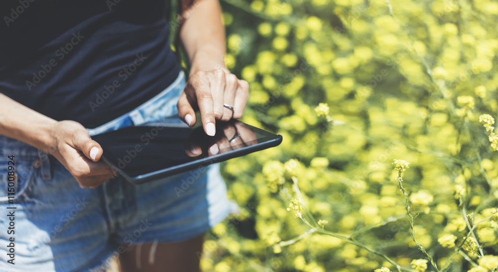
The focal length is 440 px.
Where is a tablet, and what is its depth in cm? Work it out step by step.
Location: (178, 146)
Opposite edges: (103, 154), (281, 136)
Apparent span = √((281 − 103)² + (154 − 136)²) = 179 px
Actual span ≈ 23.1 cm
Distance = focal length × actual span ÷ apparent span = 440 × 23.1 ÷ 179 = 56.8 cm
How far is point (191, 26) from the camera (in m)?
0.746
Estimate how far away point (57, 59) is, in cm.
59.0
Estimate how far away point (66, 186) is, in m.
0.618
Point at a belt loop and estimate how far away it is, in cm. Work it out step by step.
Location: (45, 165)
Opposite edges: (42, 150), (48, 179)
Apparent span = √((48 − 42)² + (179 − 150)²) = 30 px
Actual span ≈ 3.9 cm
Distance = focal length × actual span ÷ apparent span = 440 × 3.9 ÷ 30 = 57.2 cm
